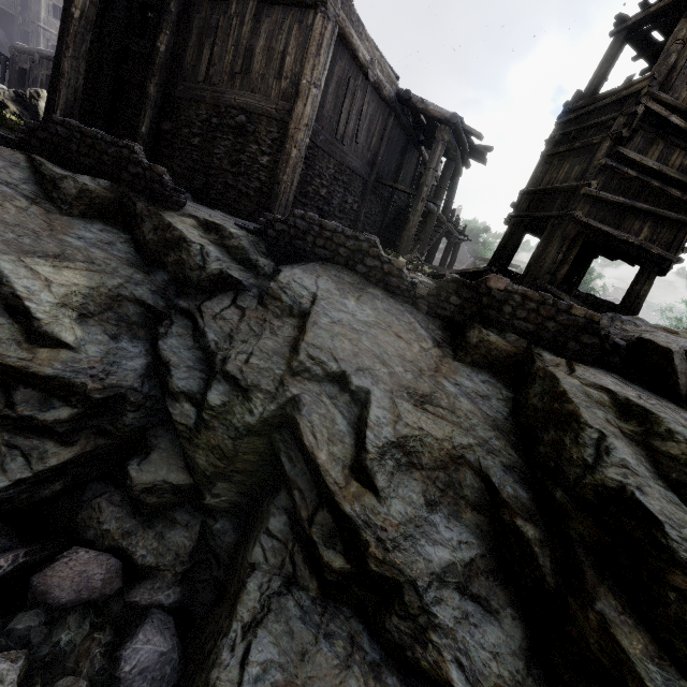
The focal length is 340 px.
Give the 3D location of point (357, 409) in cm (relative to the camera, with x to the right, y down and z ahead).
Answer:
(19, 89, 462)

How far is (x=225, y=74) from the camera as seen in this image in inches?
353

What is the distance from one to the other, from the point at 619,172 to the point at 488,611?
36.5ft

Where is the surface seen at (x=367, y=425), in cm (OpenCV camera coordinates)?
(30, 101, 423)

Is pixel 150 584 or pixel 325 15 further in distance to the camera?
pixel 325 15

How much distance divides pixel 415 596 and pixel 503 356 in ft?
11.8

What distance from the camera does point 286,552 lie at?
4215mm

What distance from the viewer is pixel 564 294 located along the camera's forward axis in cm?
1030

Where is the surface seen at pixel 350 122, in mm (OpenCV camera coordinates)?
(209, -6602, 10281)

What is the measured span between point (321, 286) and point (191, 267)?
2330mm

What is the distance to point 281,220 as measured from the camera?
6707 mm

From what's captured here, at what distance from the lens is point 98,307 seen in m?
5.18

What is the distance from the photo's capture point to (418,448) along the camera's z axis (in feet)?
14.2

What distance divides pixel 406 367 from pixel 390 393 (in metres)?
0.62

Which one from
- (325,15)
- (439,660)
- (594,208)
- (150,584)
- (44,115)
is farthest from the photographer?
(44,115)

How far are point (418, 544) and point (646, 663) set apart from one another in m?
2.07

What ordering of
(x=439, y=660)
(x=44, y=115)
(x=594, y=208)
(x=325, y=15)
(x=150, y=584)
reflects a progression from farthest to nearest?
(x=44, y=115) → (x=594, y=208) → (x=325, y=15) → (x=150, y=584) → (x=439, y=660)

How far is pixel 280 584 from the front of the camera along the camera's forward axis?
3.99 meters

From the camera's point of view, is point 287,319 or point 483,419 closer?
point 483,419

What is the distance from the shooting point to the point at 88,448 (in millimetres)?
4887

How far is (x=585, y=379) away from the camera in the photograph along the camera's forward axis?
4.60m

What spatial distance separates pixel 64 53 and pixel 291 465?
10.7 meters
